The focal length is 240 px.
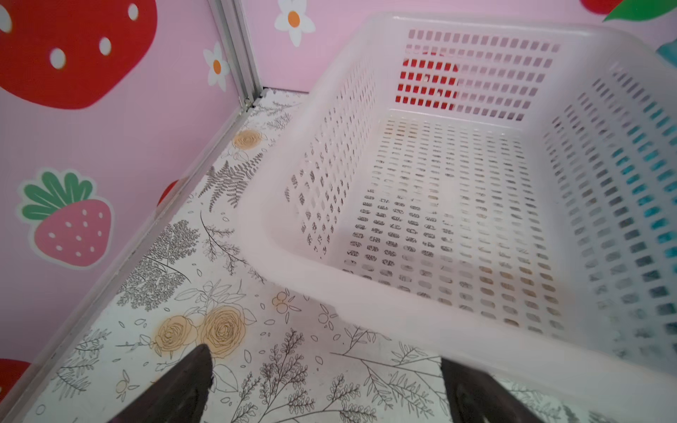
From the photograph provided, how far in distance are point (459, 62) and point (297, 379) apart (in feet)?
1.158

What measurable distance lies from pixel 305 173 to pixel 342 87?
0.308 feet

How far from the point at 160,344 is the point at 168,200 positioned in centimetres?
19.2

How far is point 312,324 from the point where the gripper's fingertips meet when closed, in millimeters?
107

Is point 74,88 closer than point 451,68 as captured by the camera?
Yes

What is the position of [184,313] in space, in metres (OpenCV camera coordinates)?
(-0.125, 0.074, 0.205)

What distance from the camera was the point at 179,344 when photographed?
0.629 ft

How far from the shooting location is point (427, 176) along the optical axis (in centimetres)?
27.2

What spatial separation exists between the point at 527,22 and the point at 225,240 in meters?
0.380

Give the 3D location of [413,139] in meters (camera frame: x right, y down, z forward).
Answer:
(0.111, -0.101, 0.309)

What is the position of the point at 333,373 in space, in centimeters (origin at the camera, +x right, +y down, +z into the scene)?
(0.4, 10.6, 17.7)

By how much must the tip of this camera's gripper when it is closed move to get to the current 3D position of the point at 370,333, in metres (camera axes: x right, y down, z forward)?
(0.034, 0.034, 0.097)

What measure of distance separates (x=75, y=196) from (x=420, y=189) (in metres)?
0.347

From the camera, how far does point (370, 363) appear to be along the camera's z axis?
0.180 metres

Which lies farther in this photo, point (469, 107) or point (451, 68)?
point (469, 107)

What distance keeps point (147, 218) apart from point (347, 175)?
259mm

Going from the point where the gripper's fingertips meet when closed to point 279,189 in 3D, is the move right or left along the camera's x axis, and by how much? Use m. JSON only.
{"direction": "left", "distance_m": 0.029}

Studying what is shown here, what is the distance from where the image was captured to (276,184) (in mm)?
139

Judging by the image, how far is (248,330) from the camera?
196 mm

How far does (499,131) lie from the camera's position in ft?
1.012

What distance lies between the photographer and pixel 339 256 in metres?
0.221

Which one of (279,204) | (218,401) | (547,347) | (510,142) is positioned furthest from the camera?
(510,142)

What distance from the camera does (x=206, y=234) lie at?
0.814 ft

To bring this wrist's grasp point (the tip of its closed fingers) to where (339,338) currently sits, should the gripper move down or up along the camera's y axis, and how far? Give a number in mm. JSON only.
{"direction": "down", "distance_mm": 36}

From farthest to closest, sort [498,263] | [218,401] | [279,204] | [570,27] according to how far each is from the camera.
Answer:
[570,27] > [498,263] > [218,401] > [279,204]

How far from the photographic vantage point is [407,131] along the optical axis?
318 mm

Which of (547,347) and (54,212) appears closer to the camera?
(547,347)
